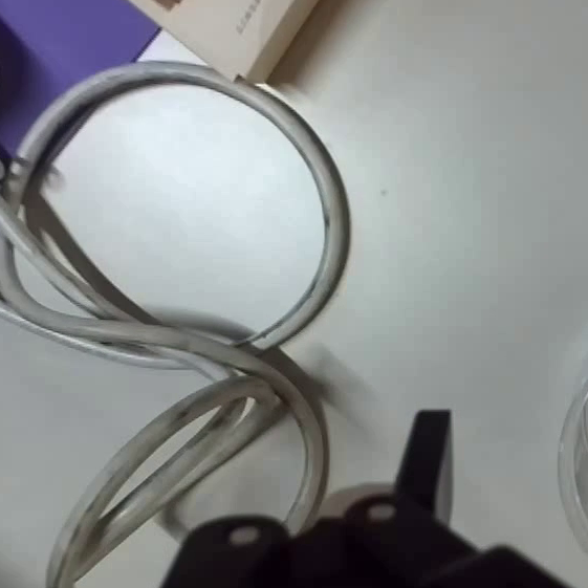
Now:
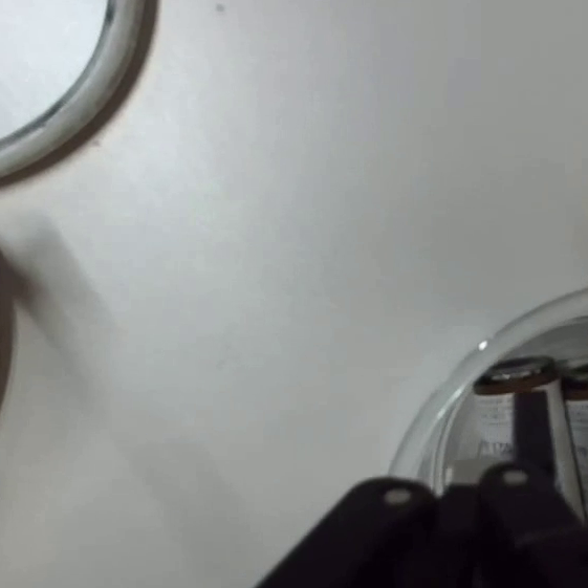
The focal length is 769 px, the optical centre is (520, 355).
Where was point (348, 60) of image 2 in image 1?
[465, 199]
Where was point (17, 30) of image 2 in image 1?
[277, 245]
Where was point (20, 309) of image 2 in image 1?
[323, 401]
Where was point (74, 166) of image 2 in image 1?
[329, 311]
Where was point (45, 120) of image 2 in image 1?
[310, 293]
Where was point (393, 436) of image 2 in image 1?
[557, 420]
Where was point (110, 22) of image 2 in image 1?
[328, 226]
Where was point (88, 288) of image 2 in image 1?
[356, 380]
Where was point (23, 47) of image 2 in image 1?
[283, 253]
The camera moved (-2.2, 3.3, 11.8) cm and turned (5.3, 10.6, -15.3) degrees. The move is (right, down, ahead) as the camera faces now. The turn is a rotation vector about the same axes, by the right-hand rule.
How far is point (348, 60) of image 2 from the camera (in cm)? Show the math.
Same point in image 1: (465, 199)
Lens distortion: small
Corrected for the turn = (465, 199) rotated by (-5.3, -10.6, 15.3) degrees = (357, 240)
Disparity in y = 240 - 60 = 180 px
Pixels from centre = 240 - 355 = -115 px
Depth = (focal length * move down - pixels from centre * move ahead) / disparity = (769 * 3.3 - (-115) * 11.8) / 180 = (2537.7 - (-1357)) / 180 = 3894.7 / 180 = 21.6 cm
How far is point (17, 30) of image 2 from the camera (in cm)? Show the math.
Same point in image 1: (277, 245)
Lens distortion: small
Corrected for the turn = (277, 245) rotated by (-5.3, -10.6, 15.3) degrees = (147, 227)
Disparity in y = 227 - 30 = 197 px
Pixels from centre = 227 - 355 = -128 px
Depth = (focal length * move down - pixels from centre * move ahead) / disparity = (769 * 3.3 - (-128) * 11.8) / 197 = (2537.7 - (-1510.4)) / 197 = 4048.1 / 197 = 20.5 cm
